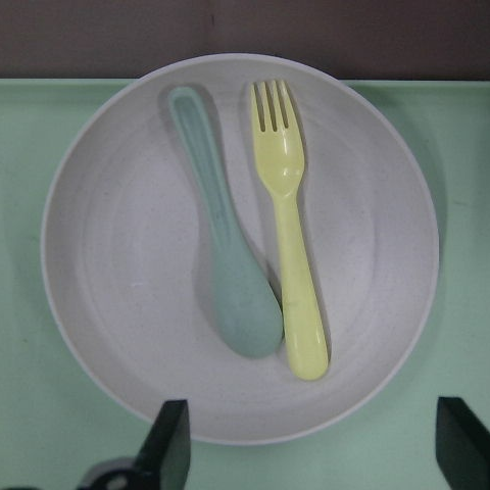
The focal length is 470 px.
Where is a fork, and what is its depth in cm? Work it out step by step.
Position in the image: (279, 153)
Edge pixels: (270, 80), (306, 378)
Size in the image = √((306 - 270)² + (378 - 80)²) = 300 px
Actual size ≈ 16.0 cm
Distance = focal length × actual size / size in the image = 470 × 16.0 / 300 = 25.1 cm
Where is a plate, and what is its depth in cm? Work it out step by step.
Position in the image: (127, 240)
Edge pixels: (56, 175), (424, 321)
Size in the image = √((424 - 56)² + (321 - 175)²) = 396 px
Actual size ≈ 19.5 cm
Distance = focal length × actual size / size in the image = 470 × 19.5 / 396 = 23.1 cm
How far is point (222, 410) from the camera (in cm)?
27.2
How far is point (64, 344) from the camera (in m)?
0.27
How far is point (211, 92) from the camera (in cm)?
23.6
